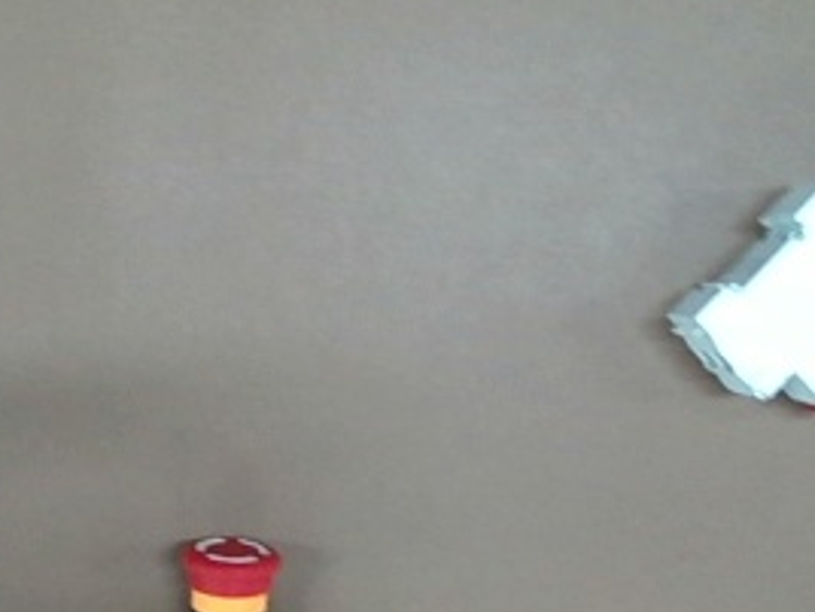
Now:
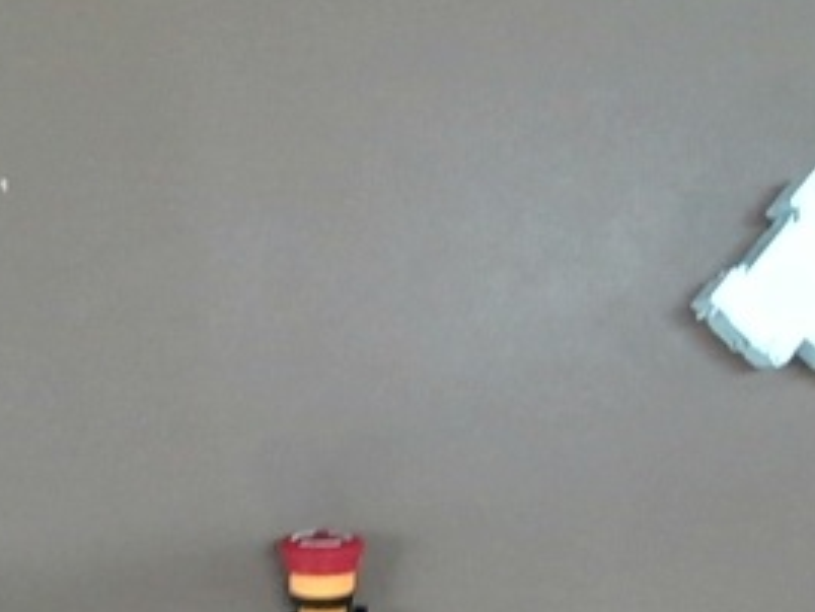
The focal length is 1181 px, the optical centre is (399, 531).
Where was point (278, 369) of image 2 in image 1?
[193, 348]
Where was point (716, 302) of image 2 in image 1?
[701, 322]
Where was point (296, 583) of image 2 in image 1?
[199, 600]
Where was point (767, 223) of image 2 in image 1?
[762, 233]
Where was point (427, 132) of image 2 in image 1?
[390, 85]
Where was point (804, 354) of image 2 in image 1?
[790, 389]
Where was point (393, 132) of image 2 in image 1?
[350, 80]
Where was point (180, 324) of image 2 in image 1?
[80, 284]
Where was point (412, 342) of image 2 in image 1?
[351, 330]
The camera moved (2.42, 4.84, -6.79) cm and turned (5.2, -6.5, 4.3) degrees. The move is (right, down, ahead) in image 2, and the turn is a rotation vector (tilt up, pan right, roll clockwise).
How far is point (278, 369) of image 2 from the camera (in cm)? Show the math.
In image 1: (193, 348)
Lens distortion: small
Corrected for the turn = (193, 348) rotated by (-5.2, 6.5, -4.3) degrees = (321, 469)
Disparity in y = 469 − 369 = 100 px
Pixels from centre = 469 − 531 = -62 px
Depth = (focal length × move down − pixels from centre × move ahead) / disparity = (1181 × 4.84 − (-62) × (-6.79)) / 100 = (5716.04 − 420.98) / 100 = 5295.06 / 100 = 53.0 cm
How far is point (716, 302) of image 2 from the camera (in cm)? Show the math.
In image 1: (701, 322)
Lens distortion: small
Corrected for the turn = (701, 322) rotated by (-5.2, 6.5, -4.3) degrees = (830, 398)
Disparity in x = 830 − 716 = 114 px
Pixels from centre = 830 − 399 = 431 px
Depth = (focal length × move right − pixels from centre × move ahead) / disparity = (1181 × 2.42 − 431 × (-6.79)) / 114 = (2858.02 − (-2926.49)) / 114 = 5784.51 / 114 = 50.7 cm
